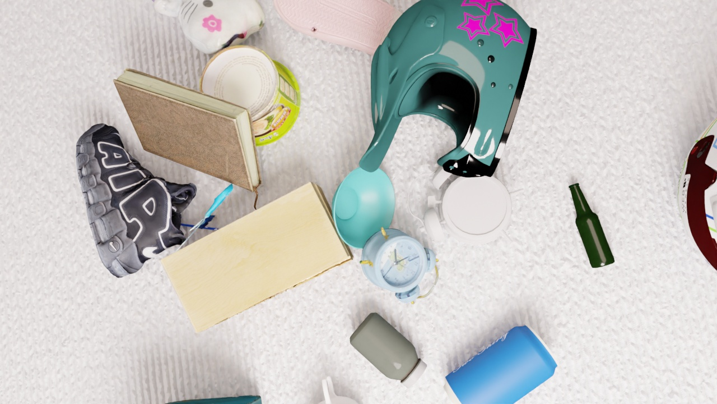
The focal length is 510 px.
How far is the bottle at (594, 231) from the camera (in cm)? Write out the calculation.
Edge pixels: (572, 184), (603, 265)
Real span parallel to the image plane ≈ 12.5 cm
Span in the image = √((603 − 572)² + (265 − 184)²) = 87 px
Depth = focal length × real span ÷ span in the image = 510 × 12.5 ÷ 87 = 73.3 cm
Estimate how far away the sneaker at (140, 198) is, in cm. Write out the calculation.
Edge pixels: (114, 127), (115, 276)
Real span parallel to the image plane ≈ 22.7 cm
Span in the image = √((115 − 114)² + (276 − 127)²) = 149 px
Depth = focal length × real span ÷ span in the image = 510 × 22.7 ÷ 149 = 77.7 cm
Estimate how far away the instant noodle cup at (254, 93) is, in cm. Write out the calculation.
Edge pixels: (215, 54), (291, 128)
Real span parallel to the image plane ≈ 16.1 cm
Span in the image = √((291 − 215)² + (128 − 54)²) = 106 px
Depth = focal length × real span ÷ span in the image = 510 × 16.1 ÷ 106 = 77.5 cm
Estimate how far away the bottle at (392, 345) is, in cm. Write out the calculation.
Edge pixels: (359, 325), (419, 378)
Real span parallel to the image plane ≈ 11.5 cm
Span in the image = √((419 − 359)² + (378 − 325)²) = 80 px
Depth = focal length × real span ÷ span in the image = 510 × 11.5 ÷ 80 = 73.3 cm
